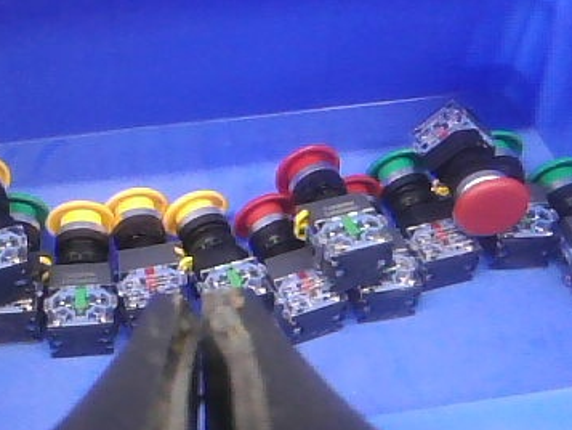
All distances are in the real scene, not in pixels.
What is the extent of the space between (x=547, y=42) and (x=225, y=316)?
451 millimetres

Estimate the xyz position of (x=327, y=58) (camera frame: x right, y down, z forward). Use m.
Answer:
(0.027, -0.101, 0.507)

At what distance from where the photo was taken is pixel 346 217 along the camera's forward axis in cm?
40.2

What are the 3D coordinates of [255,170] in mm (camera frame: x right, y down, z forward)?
(-19, -28, 497)

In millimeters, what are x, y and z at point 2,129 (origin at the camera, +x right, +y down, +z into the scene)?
(-181, -54, 486)

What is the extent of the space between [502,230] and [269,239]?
0.399ft

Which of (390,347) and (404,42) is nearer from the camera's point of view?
(390,347)

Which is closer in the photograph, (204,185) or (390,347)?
(390,347)

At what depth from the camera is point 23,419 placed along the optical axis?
37.8 centimetres

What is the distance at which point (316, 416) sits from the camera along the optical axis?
0.258 feet

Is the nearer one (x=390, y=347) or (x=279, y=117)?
(x=390, y=347)

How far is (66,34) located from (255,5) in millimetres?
113

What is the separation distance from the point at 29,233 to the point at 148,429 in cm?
35.5

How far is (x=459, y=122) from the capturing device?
0.45 meters

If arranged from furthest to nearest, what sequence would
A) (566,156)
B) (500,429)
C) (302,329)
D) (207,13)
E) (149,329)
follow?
(566,156)
(207,13)
(302,329)
(500,429)
(149,329)

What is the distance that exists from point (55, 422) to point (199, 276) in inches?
3.92

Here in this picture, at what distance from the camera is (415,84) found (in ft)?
1.78

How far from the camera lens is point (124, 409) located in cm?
7.9

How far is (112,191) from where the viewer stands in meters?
0.48

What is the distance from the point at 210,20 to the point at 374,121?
5.43 inches

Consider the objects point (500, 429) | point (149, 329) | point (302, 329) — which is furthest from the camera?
point (302, 329)

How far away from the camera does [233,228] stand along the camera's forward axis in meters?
0.46

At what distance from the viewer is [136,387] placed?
0.276ft
